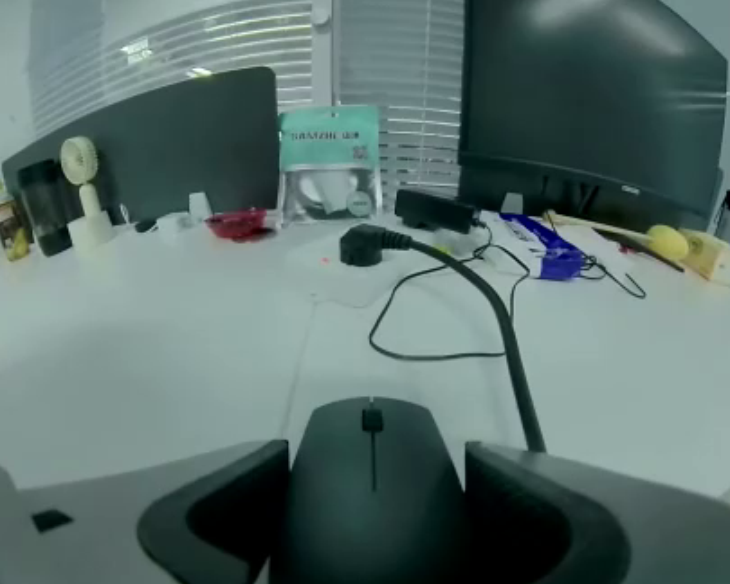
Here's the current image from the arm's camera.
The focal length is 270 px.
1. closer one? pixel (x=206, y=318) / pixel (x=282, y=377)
pixel (x=282, y=377)
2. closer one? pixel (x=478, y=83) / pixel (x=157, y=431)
pixel (x=157, y=431)
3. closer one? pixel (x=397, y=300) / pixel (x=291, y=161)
pixel (x=397, y=300)
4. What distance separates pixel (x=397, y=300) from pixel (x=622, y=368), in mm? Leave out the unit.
180
